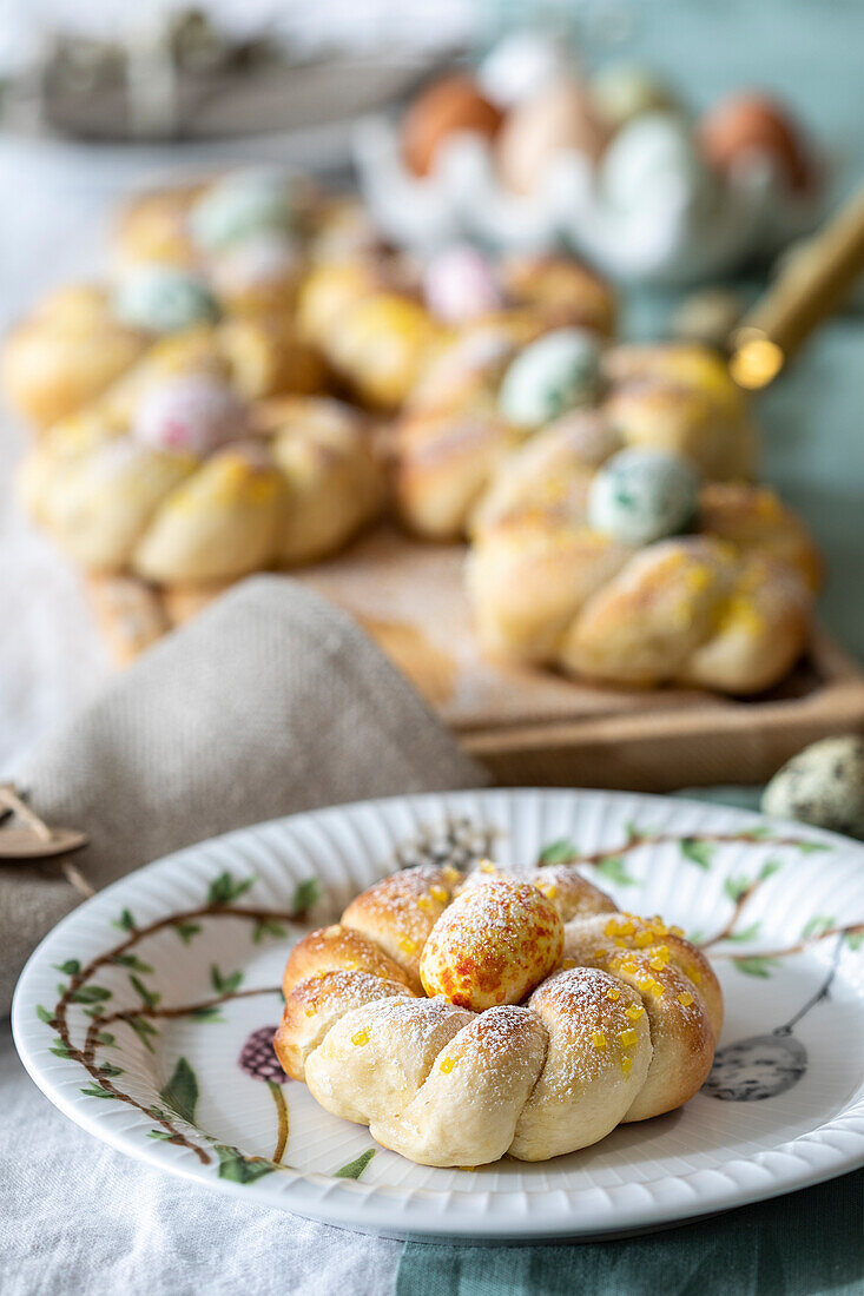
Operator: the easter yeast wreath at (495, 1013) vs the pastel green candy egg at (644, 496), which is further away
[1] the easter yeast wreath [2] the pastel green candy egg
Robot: 2
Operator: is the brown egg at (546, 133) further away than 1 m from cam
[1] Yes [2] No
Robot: 2
